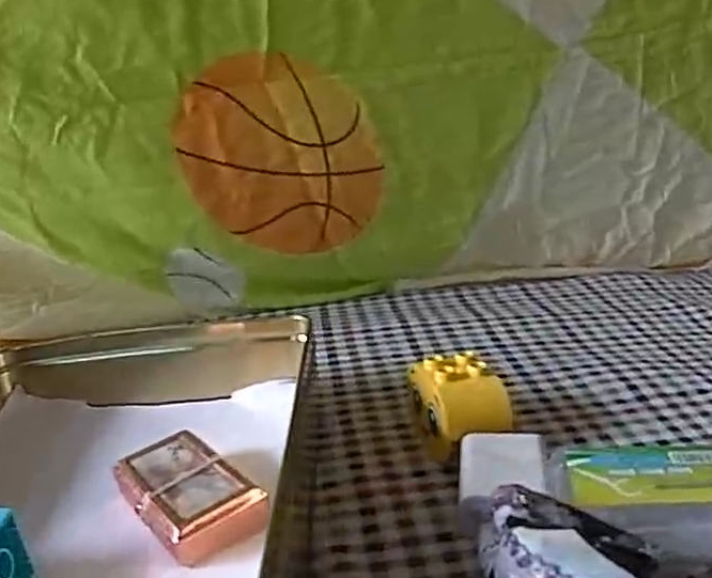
What's the camera's distance to the spot at pixel x=706, y=231?
~0.573 m

Any idea how far the spot at pixel x=699, y=151 is from the spot at pixel x=381, y=314?
~0.341 m

Say which is more distant from the camera: the spot at pixel x=699, y=151 or the spot at pixel x=419, y=31.
The spot at pixel x=699, y=151

Depth reading at the spot at pixel x=582, y=36?
~0.505 m

In this picture, how far from the camera is the spot at pixel x=381, y=314?
~0.510 m

The spot at pixel x=694, y=387 is how far from the camera?
~0.346 m

What's the camera's distance to the spot at pixel x=307, y=393?
~0.283 m

Give me the direct distance from the spot at pixel x=694, y=387 to the spot at pixel x=419, y=31.
~0.326 m

